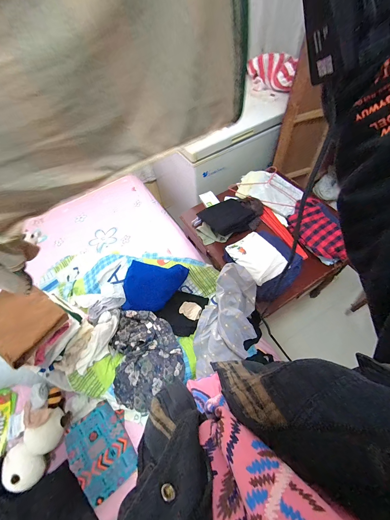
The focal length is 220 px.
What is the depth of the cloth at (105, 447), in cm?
75.9
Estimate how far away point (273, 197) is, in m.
1.119
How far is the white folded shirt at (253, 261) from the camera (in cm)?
92.9
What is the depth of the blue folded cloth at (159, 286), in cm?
95.6
